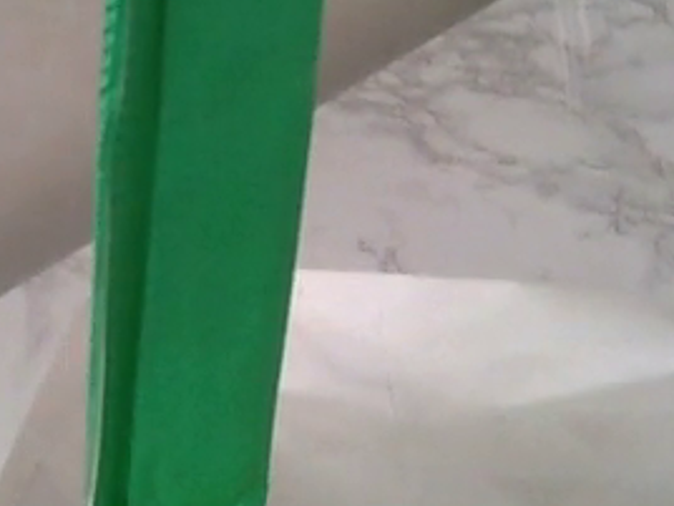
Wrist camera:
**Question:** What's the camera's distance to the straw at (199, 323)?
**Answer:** Approx. 5.8 centimeters

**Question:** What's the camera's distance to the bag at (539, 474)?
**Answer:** Approx. 19.0 centimeters

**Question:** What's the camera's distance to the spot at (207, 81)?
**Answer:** Approx. 5.4 centimeters

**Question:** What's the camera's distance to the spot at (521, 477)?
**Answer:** Approx. 19.2 centimeters

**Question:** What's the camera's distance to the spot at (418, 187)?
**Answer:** Approx. 62.7 centimeters

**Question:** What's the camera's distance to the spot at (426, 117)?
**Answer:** Approx. 68.1 centimeters

